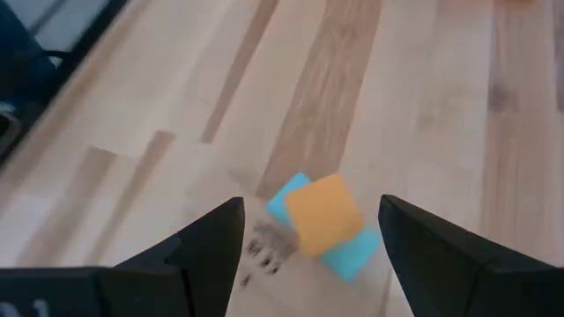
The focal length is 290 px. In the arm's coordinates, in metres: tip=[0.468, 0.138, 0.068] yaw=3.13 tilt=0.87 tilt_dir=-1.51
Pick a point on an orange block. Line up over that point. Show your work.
Orange block: pixel (326, 215)
Spot straight below the gripper: (311, 227)
Error right in the image ≈ 0.007 m
Error up in the image ≈ 0.005 m
Image right, in the arm's axes = (cos(yaw), sin(yaw)) = (cos(3.13), sin(3.13)) = (-1.000, 0.012)
Image up, in the arm's axes = (-sin(yaw), cos(yaw)) = (-0.012, -1.000)
Move = error right * image right + error up * image up = 0.007 * (-1.000, 0.012) + 0.005 * (-0.012, -1.000) = (-0.007, -0.005) m
Goal = tip + move = (0.468, 0.138) + (-0.007, -0.005) = (0.461, 0.133) m
Distance to move = sqrt((-0.007)^2 + (-0.005)^2) = 0.009 m
Lined up already (within 0.02 m)? 0.009 < 0.02, so yes
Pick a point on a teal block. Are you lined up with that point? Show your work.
Teal block: pixel (277, 208)
Spot straight below the gripper: (311, 227)
Error right in the image ≈ -0.019 m
Error up in the image ≈ 0.020 m
Image right, in the arm's axes = (cos(yaw), sin(yaw)) = (cos(3.13), sin(3.13)) = (-1.000, 0.012)
Image up, in the arm's axes = (-sin(yaw), cos(yaw)) = (-0.012, -1.000)
Move = error right * image right + error up * image up = -0.019 * (-1.000, 0.012) + 0.020 * (-0.012, -1.000) = (0.019, -0.020) m
Goal = tip + move = (0.468, 0.138) + (0.019, -0.020) = (0.487, 0.118) m
Distance to move = sqrt(0.019^2 + (-0.020)^2) = 0.028 m
Lined up (within 0.02 m)? 0.028 >= 0.02, so no
